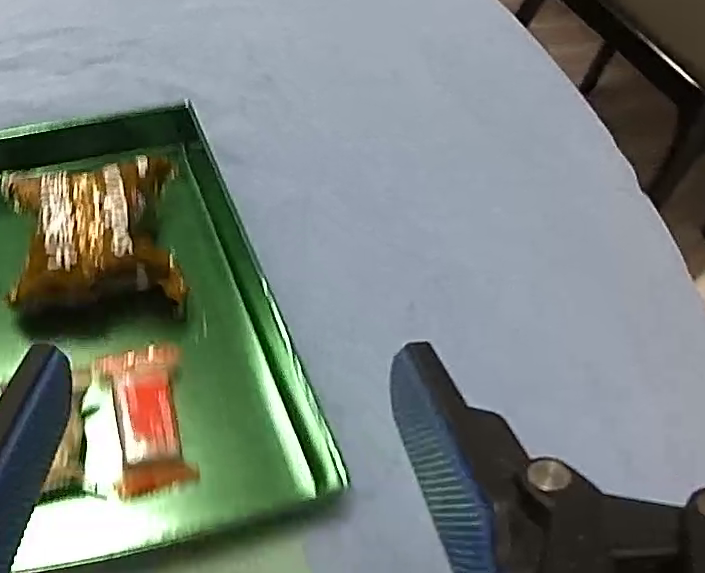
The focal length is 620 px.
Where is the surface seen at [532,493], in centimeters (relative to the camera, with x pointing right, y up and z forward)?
(2.6, -3.0, 8.2)

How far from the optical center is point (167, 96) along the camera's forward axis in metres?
0.346

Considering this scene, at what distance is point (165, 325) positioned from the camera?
0.273 metres

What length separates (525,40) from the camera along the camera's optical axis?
0.475 metres

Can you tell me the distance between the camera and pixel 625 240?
0.375 metres

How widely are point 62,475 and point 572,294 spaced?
0.901 feet

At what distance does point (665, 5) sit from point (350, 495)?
31.92 inches

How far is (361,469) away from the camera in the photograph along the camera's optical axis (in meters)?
0.255

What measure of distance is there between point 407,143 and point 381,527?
0.744 ft

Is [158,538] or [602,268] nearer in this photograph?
[158,538]

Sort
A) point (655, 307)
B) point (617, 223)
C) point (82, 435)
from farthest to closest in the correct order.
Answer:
point (617, 223), point (655, 307), point (82, 435)

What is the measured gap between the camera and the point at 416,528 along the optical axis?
24.6 centimetres

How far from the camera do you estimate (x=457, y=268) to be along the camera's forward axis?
32.7 cm

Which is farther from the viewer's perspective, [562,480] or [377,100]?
[377,100]

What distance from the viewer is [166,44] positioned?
1.230 feet

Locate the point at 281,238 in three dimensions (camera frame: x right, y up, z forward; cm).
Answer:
(-3.6, 2.4, 31.0)

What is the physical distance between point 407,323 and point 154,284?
12.3cm

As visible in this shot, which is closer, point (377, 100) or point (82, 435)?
point (82, 435)

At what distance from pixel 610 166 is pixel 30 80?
1.314 feet

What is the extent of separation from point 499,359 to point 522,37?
1.000ft

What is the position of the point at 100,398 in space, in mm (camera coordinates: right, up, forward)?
(-101, -49, 236)

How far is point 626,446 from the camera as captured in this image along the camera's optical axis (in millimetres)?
292

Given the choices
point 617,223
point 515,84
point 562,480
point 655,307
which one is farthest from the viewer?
point 515,84
